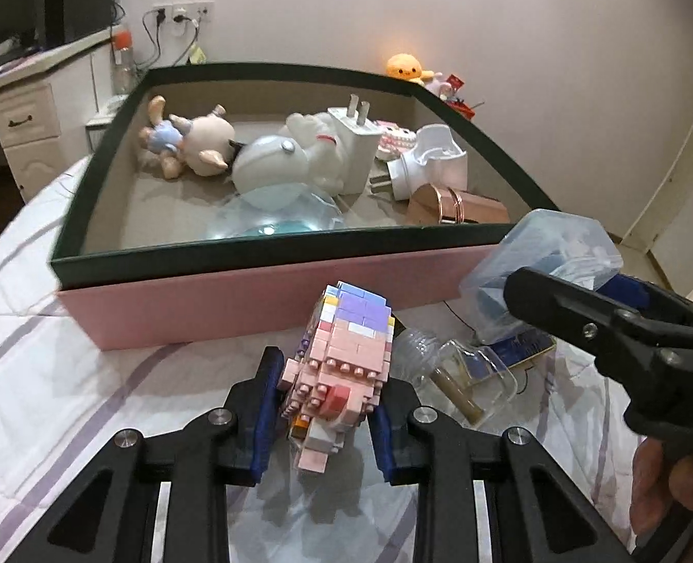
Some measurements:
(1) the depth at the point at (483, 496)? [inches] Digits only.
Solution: 4.3
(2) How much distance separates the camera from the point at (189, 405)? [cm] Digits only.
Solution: 11.0
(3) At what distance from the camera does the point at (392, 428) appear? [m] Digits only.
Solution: 0.077
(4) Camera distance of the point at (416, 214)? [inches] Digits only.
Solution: 7.2
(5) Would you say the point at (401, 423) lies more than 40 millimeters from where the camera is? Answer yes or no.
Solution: Yes
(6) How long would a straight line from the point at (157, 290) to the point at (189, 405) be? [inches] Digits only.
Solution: 2.0
